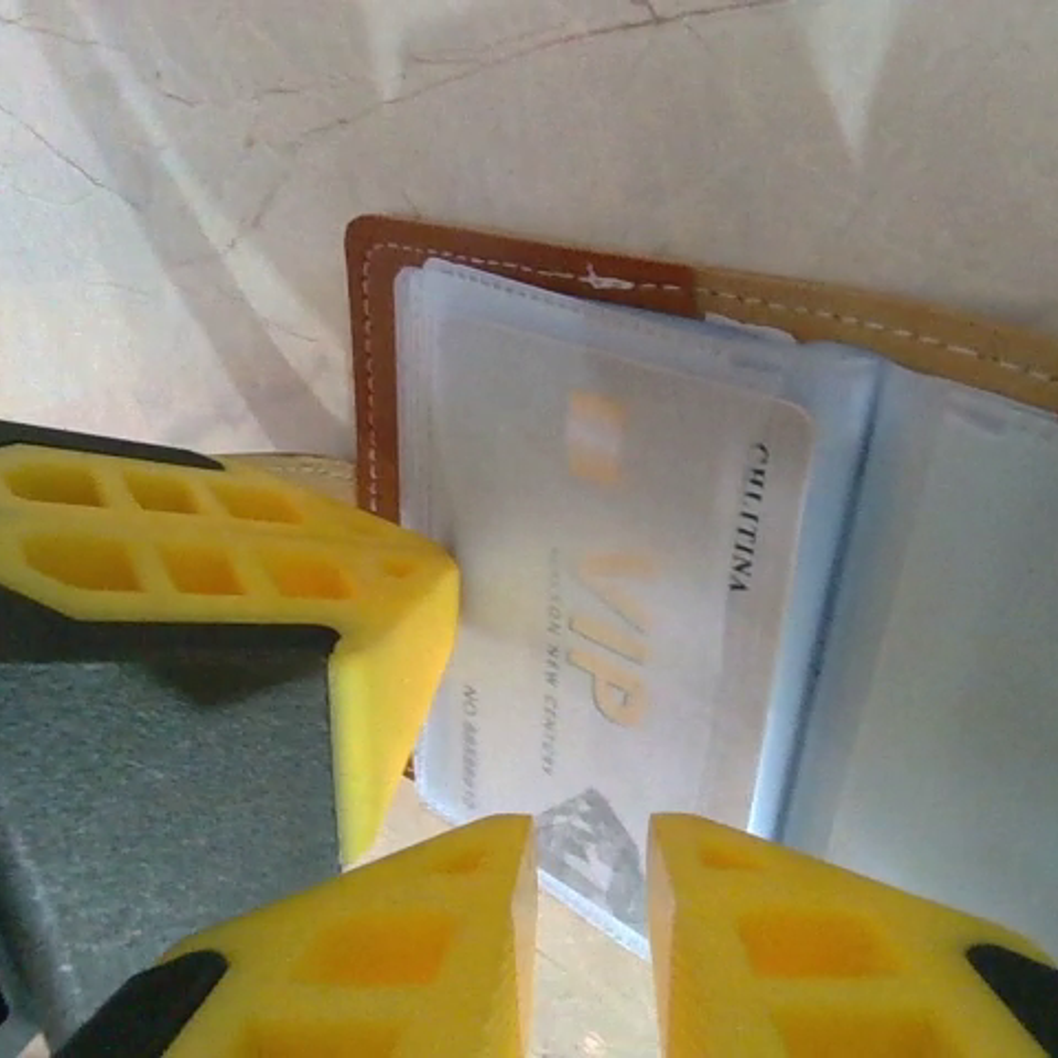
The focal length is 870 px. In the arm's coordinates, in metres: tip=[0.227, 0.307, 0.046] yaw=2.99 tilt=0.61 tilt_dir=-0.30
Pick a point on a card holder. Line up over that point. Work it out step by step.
Card holder: at (378, 331)
Going straight down, the gripper lands at: (694, 749)
Error right in the picture ≈ -0.059 m
Error up in the picture ≈ 0.048 m
Picture right, in the arm's axes = (cos(yaw), sin(yaw)) = (cos(2.99), sin(2.99)) = (-0.989, 0.151)
Picture up, in the arm's axes = (-sin(yaw), cos(yaw)) = (-0.151, -0.989)
Move = error right × picture right + error up × picture up = -0.059 × (-0.989, 0.151) + 0.048 × (-0.151, -0.989) = (0.051, -0.056) m
Target = tip + move = (0.227, 0.307) + (0.051, -0.056) = (0.278, 0.251) m
Length of the move = √(0.051² + (-0.056)²) = 0.076 m
Lined up already (within 0.02 m)? 0.076 ≥ 0.02, so no
